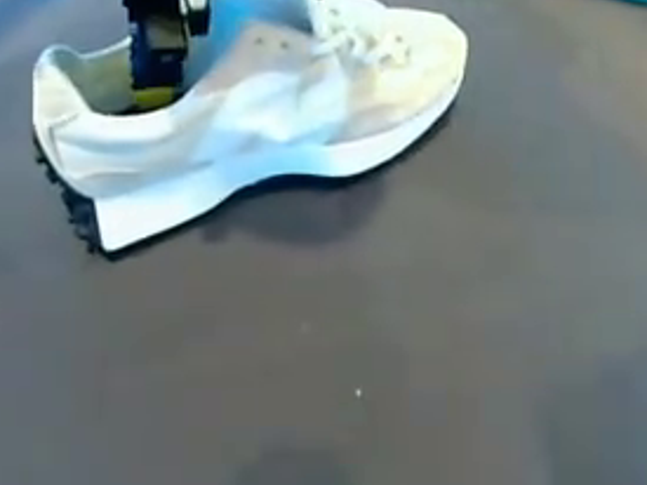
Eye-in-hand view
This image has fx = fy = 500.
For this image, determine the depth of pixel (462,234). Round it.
It's roughly 31 cm from the lens.
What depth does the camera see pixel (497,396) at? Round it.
Somewhere near 26 cm.
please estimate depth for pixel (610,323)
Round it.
The depth is 29 cm.
